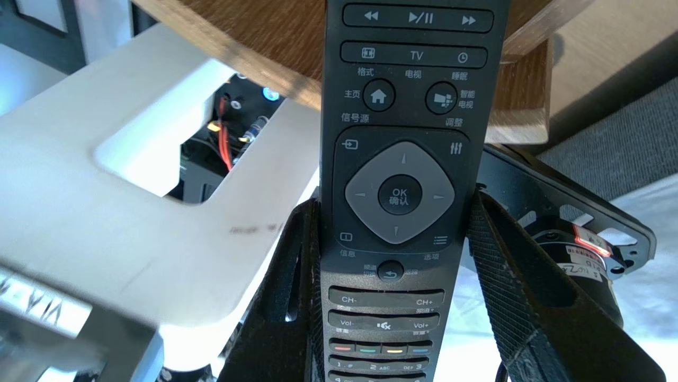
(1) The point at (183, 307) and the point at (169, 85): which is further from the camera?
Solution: The point at (169, 85).
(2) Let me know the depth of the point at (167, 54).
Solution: 213 mm.
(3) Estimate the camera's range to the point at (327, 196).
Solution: 103 mm.
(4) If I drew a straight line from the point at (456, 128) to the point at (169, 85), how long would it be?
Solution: 180 mm.
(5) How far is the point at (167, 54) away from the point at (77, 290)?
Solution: 149 mm.
